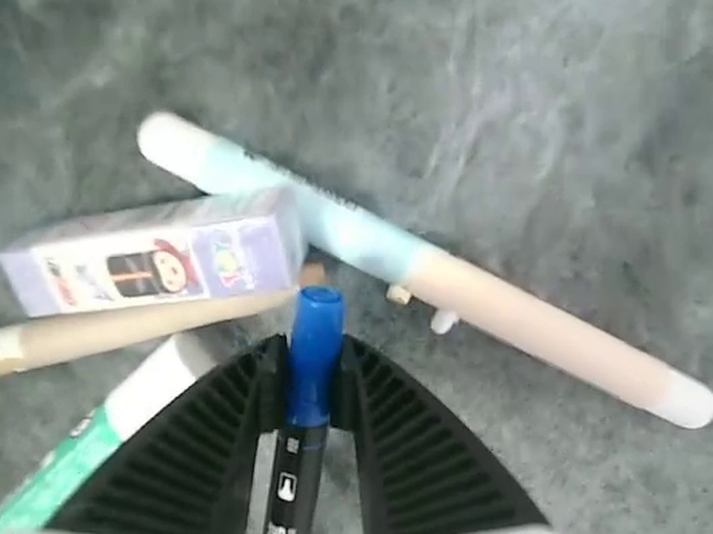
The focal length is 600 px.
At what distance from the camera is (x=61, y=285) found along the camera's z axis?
0.414ft

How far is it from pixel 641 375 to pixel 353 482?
0.073m

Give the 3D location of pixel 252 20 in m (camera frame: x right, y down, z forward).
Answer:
(-0.022, -0.052, 0.126)

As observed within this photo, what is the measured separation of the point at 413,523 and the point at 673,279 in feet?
0.300

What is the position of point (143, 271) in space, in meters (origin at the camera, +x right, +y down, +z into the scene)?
(-0.043, 0.001, 0.121)

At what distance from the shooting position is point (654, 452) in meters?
0.153

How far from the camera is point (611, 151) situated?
13.4 cm

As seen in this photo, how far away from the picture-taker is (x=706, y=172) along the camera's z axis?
13.5 cm

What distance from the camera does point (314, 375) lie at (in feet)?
0.401

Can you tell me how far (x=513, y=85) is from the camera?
0.130 m

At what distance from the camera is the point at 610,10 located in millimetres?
126

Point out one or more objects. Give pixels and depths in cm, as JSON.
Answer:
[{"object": "pastel pen", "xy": [421, 262], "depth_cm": 13.1}, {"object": "lilac eraser box", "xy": [152, 262], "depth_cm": 12.0}, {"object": "blue marker", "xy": [308, 336], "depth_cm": 12.0}, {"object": "beige pencil", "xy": [98, 332], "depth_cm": 13.2}]

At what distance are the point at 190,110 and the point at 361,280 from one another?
5.4cm

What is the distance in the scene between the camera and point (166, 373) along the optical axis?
0.132 m

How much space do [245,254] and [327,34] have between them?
50 mm
